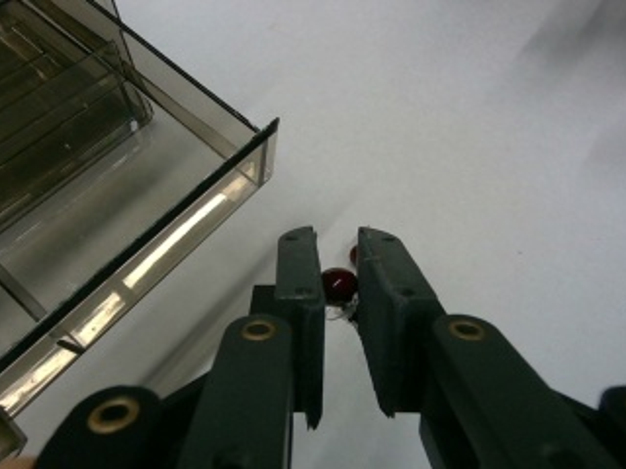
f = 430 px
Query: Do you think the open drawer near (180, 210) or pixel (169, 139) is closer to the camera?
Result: the open drawer near (180, 210)
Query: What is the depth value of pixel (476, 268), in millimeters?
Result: 171 millimeters
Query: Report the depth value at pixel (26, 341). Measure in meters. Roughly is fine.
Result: 0.09 meters
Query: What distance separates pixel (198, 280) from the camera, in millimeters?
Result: 158 millimeters
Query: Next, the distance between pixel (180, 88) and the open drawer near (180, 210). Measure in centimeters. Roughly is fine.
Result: 5 centimeters
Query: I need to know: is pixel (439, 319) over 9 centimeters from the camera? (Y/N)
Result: N
